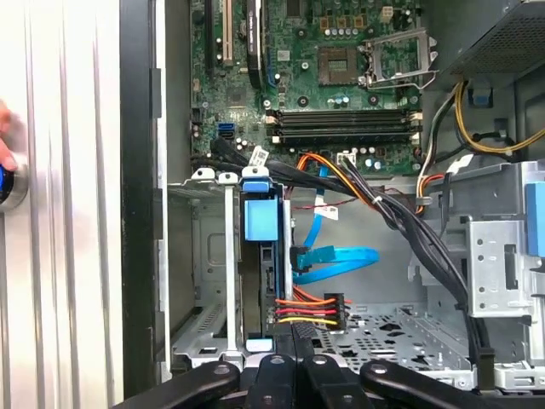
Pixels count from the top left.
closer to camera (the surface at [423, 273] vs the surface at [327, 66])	The surface at [423, 273]
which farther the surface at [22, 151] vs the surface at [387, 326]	The surface at [22, 151]
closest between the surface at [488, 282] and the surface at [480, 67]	The surface at [488, 282]
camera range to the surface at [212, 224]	38.3 cm
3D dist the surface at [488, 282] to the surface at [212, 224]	26.7 cm
